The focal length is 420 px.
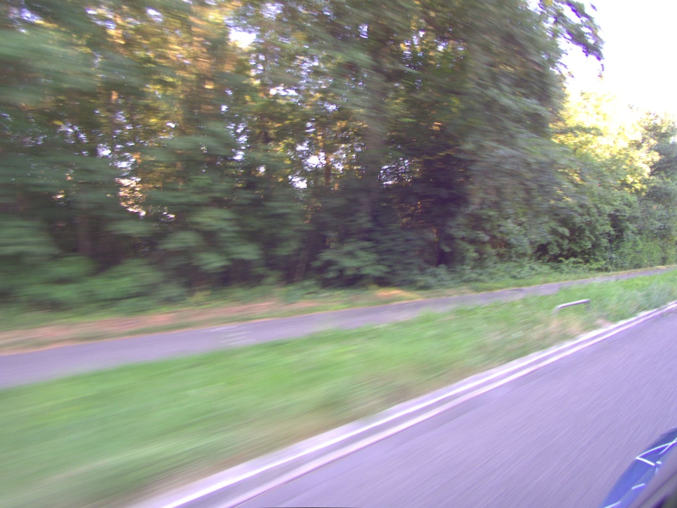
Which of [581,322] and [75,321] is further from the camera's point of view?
[581,322]

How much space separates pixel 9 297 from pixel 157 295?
2671 millimetres

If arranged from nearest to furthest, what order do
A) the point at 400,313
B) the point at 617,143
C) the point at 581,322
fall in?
1. the point at 581,322
2. the point at 400,313
3. the point at 617,143

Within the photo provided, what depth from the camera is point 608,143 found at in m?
27.8

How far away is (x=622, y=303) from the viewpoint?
9884 mm

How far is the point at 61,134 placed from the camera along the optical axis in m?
7.20

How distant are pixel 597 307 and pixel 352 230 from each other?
285 inches

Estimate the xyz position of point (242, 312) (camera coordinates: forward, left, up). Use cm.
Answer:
(866, 201, -116)

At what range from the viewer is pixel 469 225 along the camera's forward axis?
19062mm

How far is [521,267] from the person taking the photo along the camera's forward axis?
64.1 feet

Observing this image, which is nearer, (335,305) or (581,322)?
(581,322)

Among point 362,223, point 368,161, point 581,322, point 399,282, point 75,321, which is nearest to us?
point 75,321

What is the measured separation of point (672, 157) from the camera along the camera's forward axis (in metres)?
32.6

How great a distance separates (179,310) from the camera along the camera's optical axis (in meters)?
8.51

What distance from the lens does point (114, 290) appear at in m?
8.17

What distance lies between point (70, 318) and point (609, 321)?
32.9 ft

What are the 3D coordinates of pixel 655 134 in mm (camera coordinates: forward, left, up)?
(32191, -23097, 8413)

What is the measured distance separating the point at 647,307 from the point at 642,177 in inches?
907

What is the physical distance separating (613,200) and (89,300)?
2899cm

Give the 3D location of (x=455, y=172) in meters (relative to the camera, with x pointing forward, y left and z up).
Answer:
(13.62, -3.69, 2.49)

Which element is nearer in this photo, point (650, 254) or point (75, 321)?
point (75, 321)

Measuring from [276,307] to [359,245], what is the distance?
4258 mm

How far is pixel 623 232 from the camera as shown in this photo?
1103 inches
